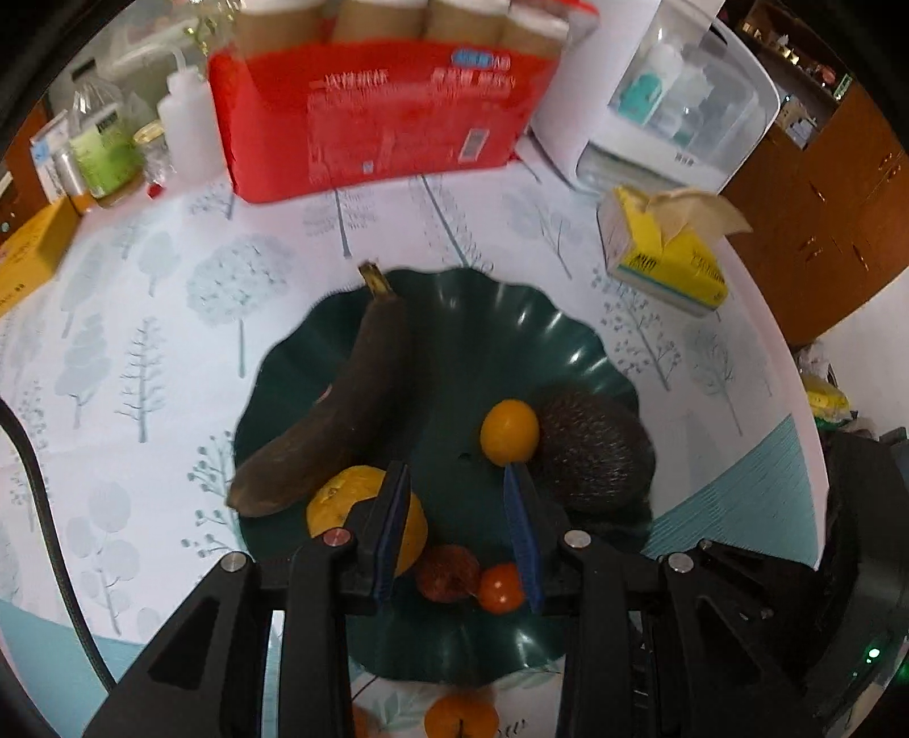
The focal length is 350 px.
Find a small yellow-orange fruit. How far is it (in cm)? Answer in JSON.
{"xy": [509, 432], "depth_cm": 17.1}
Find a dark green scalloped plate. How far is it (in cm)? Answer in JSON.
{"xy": [500, 318], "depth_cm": 21.9}
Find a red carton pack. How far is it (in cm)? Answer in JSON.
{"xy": [375, 108], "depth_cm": 18.9}
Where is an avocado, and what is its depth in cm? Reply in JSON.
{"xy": [591, 449], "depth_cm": 15.5}
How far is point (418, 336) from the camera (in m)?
0.205
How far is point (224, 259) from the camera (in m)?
0.211
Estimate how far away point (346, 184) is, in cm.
25.7
